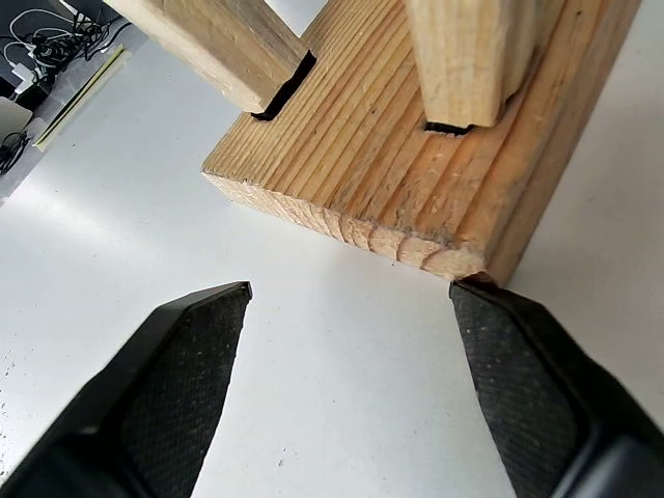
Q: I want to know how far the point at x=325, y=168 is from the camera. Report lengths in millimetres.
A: 122 mm.
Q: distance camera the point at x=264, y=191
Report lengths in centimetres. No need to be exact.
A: 14 cm.
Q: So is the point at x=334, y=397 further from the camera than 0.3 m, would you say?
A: No.
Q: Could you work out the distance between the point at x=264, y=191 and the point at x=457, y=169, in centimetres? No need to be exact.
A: 8 cm.
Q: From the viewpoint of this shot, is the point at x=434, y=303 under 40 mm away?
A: No.
